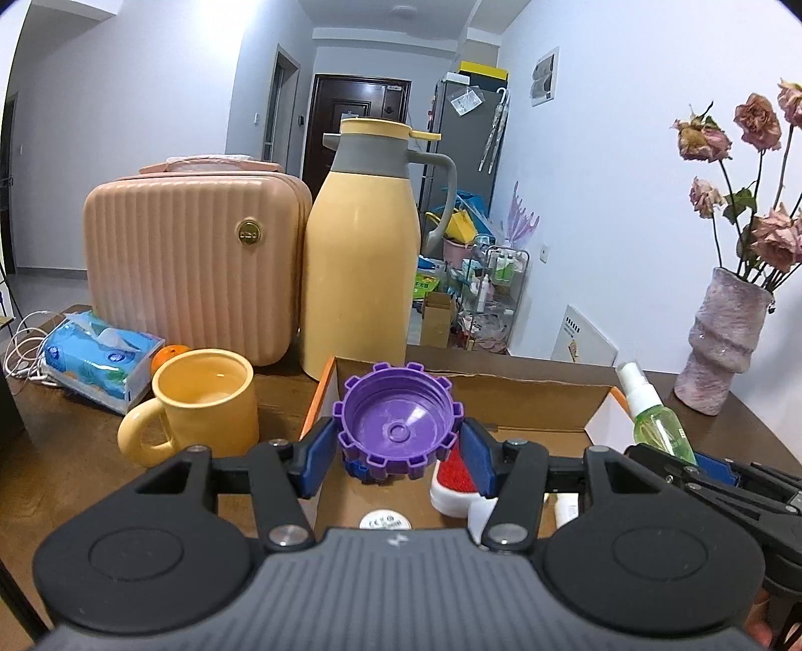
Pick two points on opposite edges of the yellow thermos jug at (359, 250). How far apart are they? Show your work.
Actual size ≈ 12.9 cm
Endpoints: (304, 240), (416, 262)
Size in the image = √((416 - 304)² + (262 - 240)²) = 114 px
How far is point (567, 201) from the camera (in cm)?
152.0
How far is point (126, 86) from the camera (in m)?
1.794
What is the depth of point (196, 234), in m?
0.357
